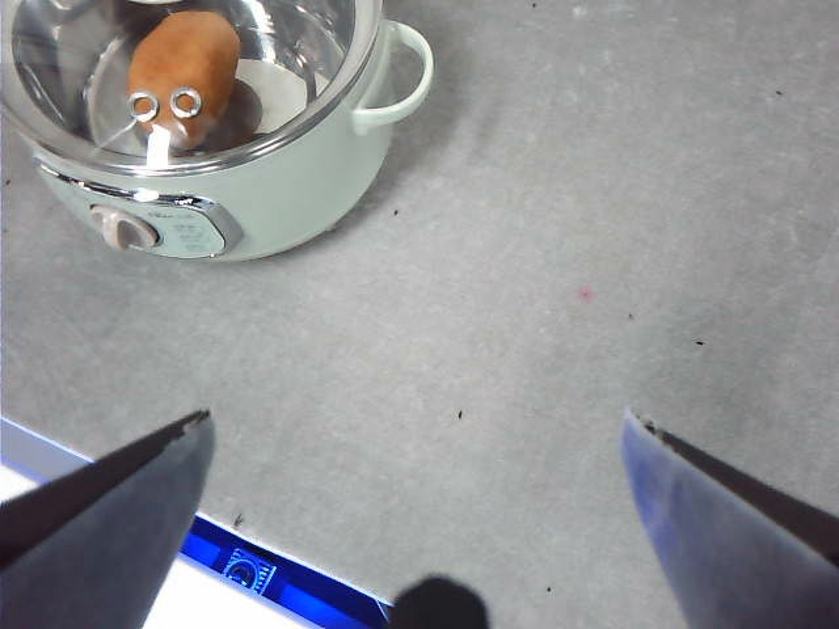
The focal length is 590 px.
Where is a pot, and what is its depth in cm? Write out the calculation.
Location: (283, 163)
Endpoints: (19, 130), (391, 130)
Size in pixels = 391 - 19 = 372 px
True size: about 21.7 cm
Depth = focal length * true size / size in pixels = 590 * 21.7 / 372 = 34.4 cm
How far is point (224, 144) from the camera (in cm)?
41.0
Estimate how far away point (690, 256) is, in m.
0.465
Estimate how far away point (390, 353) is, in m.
0.433
